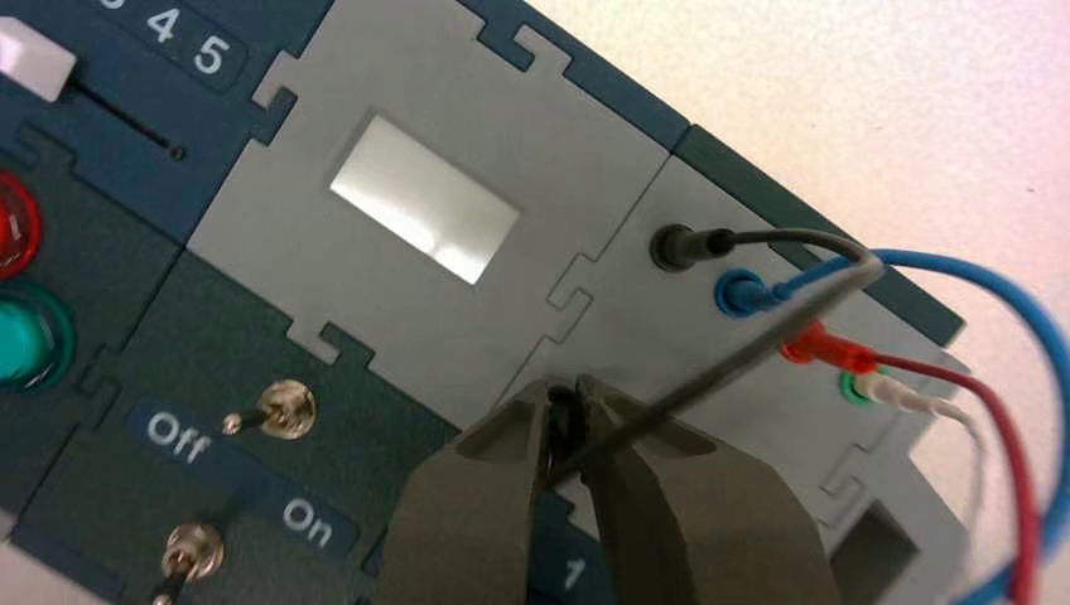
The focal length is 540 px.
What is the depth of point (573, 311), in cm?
15.8
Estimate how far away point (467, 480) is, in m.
0.080
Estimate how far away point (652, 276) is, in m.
0.157
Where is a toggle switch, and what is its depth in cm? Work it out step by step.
Position in the image: (284, 412)
Opposite edges: (268, 434), (272, 383)
Apparent size = sqrt((272 - 268)**2 + (434 - 383)**2) = 51 px
Actual size ~ 1.5 cm
Distance = focal length * actual size / apparent size = 540 * 1.5 / 51 = 15.9 cm
